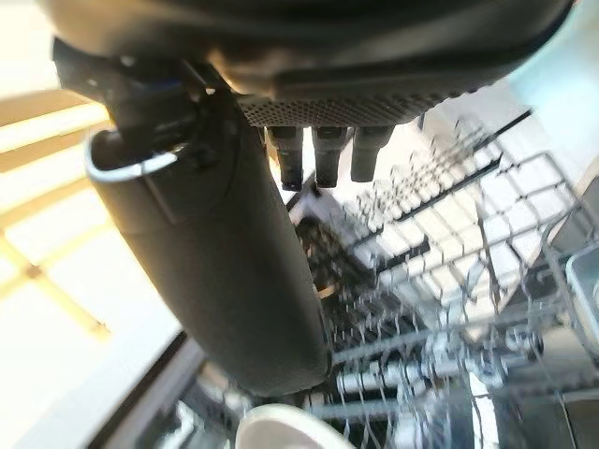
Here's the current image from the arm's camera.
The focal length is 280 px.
<question>Find the depth of pixel <292, 331>. (in cm)</question>
<answer>7.8 centimeters</answer>
<question>Find the depth of pixel <334, 112>. (in cm)</question>
<answer>7.6 centimeters</answer>
<question>Find the depth of pixel <322, 57>. (in cm)</question>
<answer>4.5 centimeters</answer>
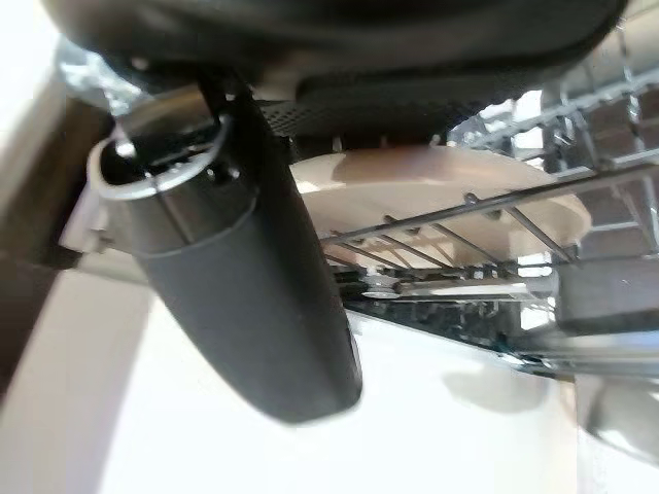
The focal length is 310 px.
<question>Find the depth of pixel <33, 427>. (in cm)</question>
<answer>10.2 centimeters</answer>
<question>Find the depth of pixel <29, 138>. (in cm)</question>
<answer>10.5 centimeters</answer>
<question>Find the depth of pixel <549, 190>. (in cm)</question>
<answer>9.8 centimeters</answer>
